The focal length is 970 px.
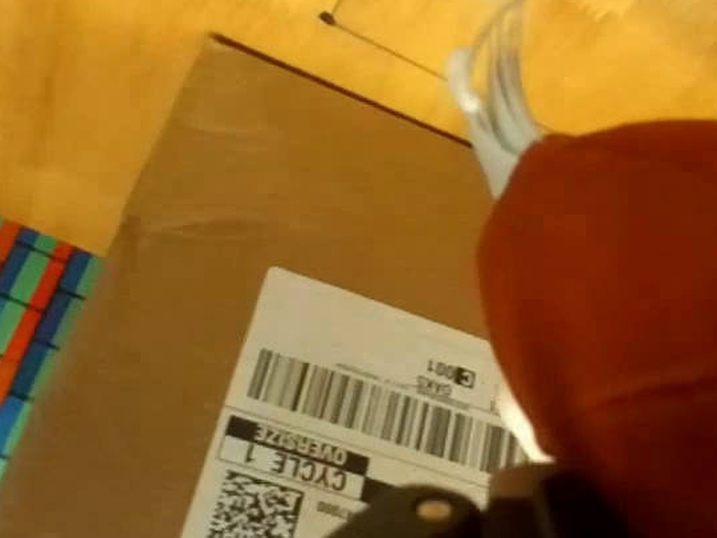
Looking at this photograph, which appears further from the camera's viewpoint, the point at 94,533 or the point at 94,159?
the point at 94,159

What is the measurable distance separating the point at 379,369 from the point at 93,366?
0.08m

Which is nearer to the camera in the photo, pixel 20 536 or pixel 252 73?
pixel 20 536

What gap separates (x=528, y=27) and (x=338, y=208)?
0.09m

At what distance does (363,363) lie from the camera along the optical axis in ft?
1.00

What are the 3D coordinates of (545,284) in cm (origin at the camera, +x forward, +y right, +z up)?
(13.5, 2.6, -0.2)

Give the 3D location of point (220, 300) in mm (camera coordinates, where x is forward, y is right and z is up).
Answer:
(304, -42, -10)

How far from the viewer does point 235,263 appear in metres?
0.31

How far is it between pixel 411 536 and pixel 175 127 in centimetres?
24.4

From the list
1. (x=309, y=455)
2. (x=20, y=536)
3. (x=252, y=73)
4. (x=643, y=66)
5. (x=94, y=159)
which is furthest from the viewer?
(x=94, y=159)

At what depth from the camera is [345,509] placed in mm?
279

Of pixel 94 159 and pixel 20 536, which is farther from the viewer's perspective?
pixel 94 159

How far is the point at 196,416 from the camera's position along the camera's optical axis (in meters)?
0.28

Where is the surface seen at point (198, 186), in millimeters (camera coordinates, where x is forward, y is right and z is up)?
(324, -51, 26)

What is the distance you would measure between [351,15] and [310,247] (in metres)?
0.08

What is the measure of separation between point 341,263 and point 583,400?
200mm

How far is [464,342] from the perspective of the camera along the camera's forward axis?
31.6cm

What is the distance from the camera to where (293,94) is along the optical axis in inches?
13.99

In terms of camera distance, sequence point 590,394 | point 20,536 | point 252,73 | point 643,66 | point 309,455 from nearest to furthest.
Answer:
point 590,394, point 20,536, point 309,455, point 643,66, point 252,73

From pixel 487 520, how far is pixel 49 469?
0.17m

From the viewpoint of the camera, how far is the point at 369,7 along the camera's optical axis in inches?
12.95

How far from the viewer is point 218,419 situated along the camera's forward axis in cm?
28.4

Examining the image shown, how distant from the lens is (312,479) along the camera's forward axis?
281 mm
